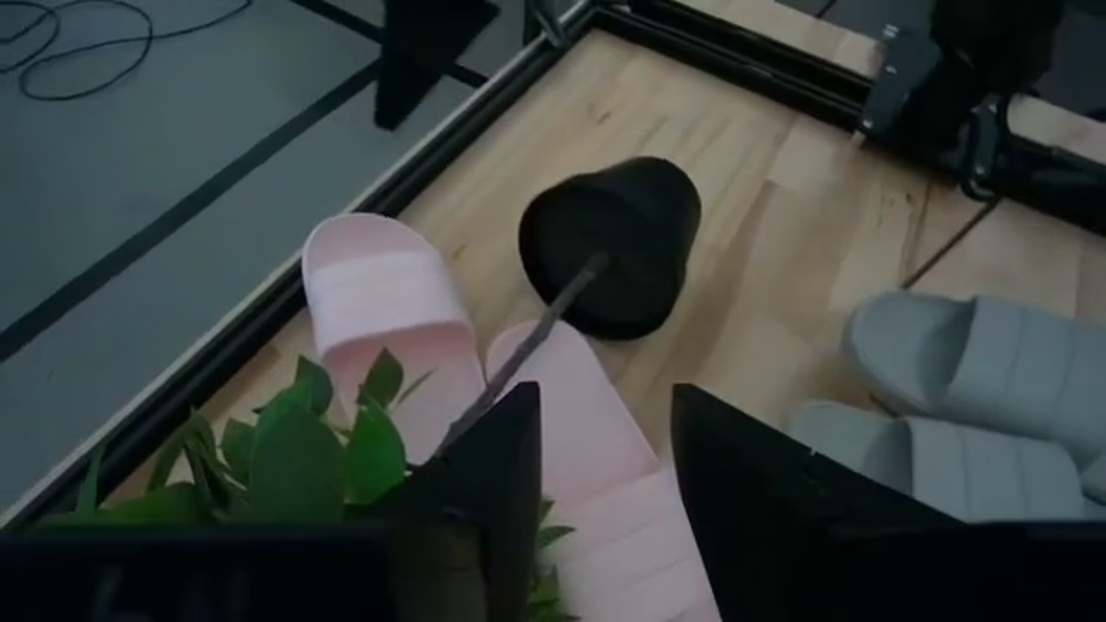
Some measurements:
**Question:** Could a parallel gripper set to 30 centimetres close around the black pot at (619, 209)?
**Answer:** yes

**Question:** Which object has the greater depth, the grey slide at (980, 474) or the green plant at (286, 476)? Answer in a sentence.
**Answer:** The grey slide lies farther out.

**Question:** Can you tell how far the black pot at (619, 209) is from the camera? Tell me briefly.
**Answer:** Estimated at 34.7 centimetres.

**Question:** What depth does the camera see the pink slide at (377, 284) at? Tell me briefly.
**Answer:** 36.2 centimetres, roughly.

